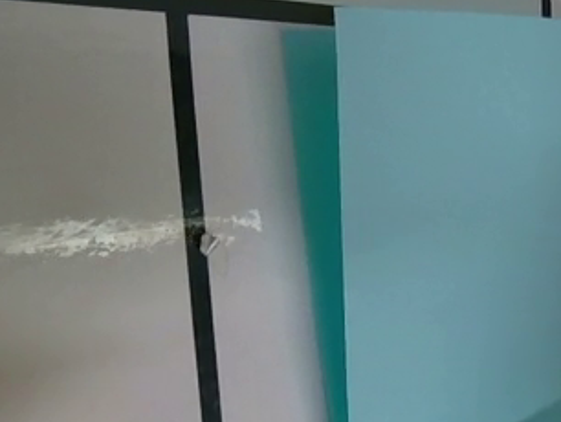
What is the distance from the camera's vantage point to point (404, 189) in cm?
15.0

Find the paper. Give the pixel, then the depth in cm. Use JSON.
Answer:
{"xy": [472, 270], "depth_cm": 16.1}

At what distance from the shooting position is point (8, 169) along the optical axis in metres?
0.11

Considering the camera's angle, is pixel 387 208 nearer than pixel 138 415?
No

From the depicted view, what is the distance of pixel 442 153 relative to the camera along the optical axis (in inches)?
6.09

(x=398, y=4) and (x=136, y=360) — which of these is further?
(x=398, y=4)

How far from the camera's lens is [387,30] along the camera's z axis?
14.6cm

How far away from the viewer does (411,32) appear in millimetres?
149

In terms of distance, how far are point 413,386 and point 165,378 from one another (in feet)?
0.18

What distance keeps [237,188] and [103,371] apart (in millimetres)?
39

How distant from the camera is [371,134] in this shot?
145 mm

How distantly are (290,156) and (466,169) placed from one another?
4.4 cm

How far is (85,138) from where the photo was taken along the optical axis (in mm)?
119

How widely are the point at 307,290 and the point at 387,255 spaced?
0.063 ft

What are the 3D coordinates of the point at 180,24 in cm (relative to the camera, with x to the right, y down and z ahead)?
(-1.6, -3.1, 12.7)

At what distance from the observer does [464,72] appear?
6.19 inches

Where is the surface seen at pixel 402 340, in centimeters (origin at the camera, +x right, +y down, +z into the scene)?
(2.6, 2.7, 15.1)

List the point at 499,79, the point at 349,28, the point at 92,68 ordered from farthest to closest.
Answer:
the point at 499,79, the point at 349,28, the point at 92,68
